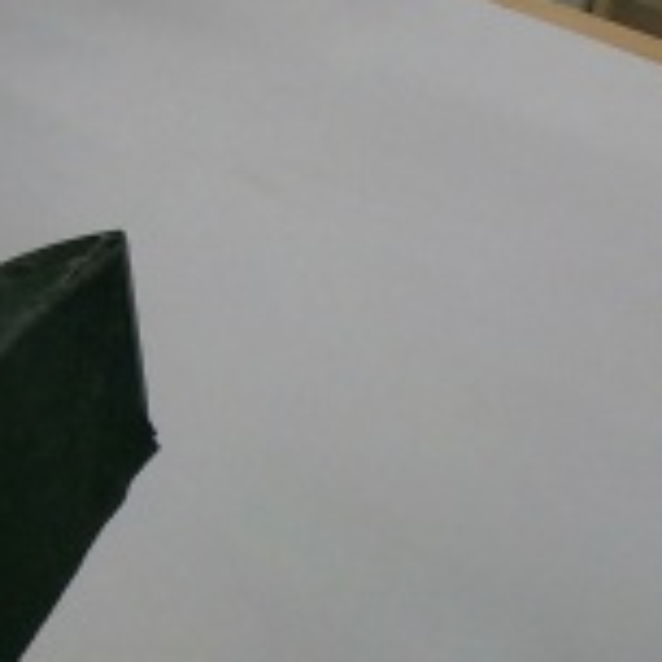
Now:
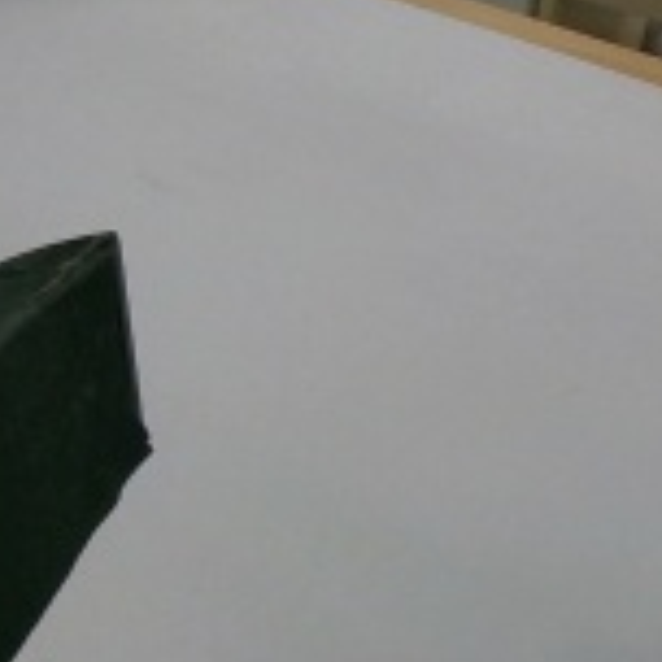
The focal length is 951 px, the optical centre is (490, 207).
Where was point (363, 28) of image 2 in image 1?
[445, 25]
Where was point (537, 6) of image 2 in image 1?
[593, 7]
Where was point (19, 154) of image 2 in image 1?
[110, 141]
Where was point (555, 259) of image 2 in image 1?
[654, 274]
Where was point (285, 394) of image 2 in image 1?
[389, 405]
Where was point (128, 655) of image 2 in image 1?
out of view
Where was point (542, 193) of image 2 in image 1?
[636, 205]
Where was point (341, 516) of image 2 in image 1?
[455, 539]
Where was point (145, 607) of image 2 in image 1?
[260, 627]
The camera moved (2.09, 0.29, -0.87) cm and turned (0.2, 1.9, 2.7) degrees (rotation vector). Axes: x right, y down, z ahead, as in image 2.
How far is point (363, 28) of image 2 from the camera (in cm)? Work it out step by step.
In image 1: (445, 25)
Lens distortion: small
Corrected for the turn = (445, 25) rotated by (-0.2, -1.9, -2.7) degrees = (405, 31)
Shift in x = 405 - 363 = 42 px
Pixels from centre = 405 - 490 = -85 px
Depth = (focal length × move right - pixels from centre × move ahead) / shift = (951 × 2.09 - (-85) × (-0.87)) / 42 = (1987.59 - 73.95) / 42 = 1913.64 / 42 = 45.6 cm
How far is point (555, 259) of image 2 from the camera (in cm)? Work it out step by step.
In image 1: (654, 274)
Lens distortion: small
Corrected for the turn = (654, 274) rotated by (-0.2, -1.9, -2.7) degrees = (625, 270)
Shift in x = 625 - 555 = 70 px
Pixels from centre = 625 - 490 = 135 px
Depth = (focal length × move right - pixels from centre × move ahead) / shift = (951 × 2.09 - 135 × (-0.87)) / 70 = (1987.59 - (-117.45)) / 70 = 2105.04 / 70 = 30.1 cm
